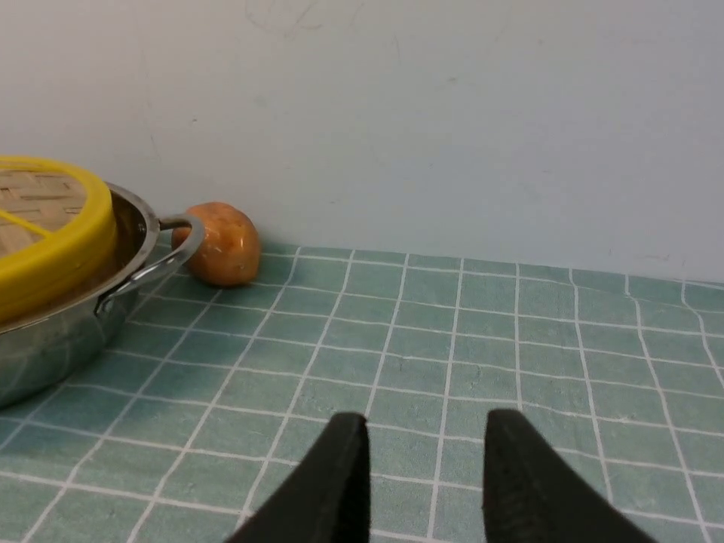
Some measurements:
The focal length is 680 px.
nearer the camera, the surface at <561, 507> or the pot at <23, 354> ... the surface at <561, 507>
camera-to-lid at <7, 280> distance ... 15.4 in
the surface at <16, 478> range from camera ... 14.8 in
straight-line distance the surface at <16, 478> to the pot at <23, 354> ... 2.6 in
the surface at <189, 326> to the lid at <7, 280> dist ... 5.6 in
the surface at <594, 54> z distance from camera ... 19.9 in
